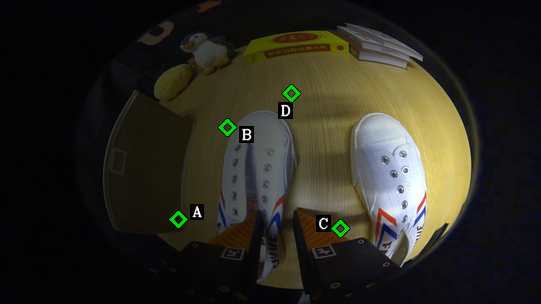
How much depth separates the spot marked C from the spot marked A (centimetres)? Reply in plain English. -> Around 6.7 centimeters, I think.
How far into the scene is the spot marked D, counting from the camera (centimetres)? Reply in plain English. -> Looks like 21.1 centimeters.
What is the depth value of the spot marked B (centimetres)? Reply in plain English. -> Looks like 23.3 centimeters.
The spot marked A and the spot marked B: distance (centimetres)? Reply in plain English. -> I get 23.1 centimeters.
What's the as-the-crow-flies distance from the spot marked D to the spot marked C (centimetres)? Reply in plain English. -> It's about 24.1 centimeters.
